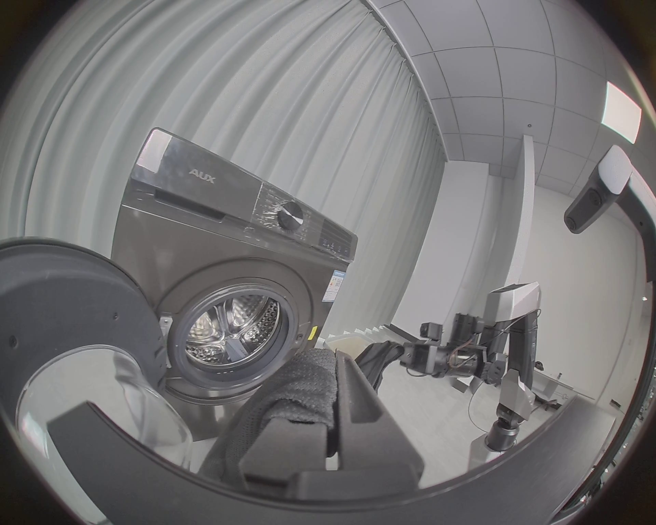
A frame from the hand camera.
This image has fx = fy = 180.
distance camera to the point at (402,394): 106.1 cm
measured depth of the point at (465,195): 226.8 cm
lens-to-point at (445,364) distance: 25.0 cm
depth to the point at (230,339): 65.0 cm
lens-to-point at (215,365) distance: 42.7 cm
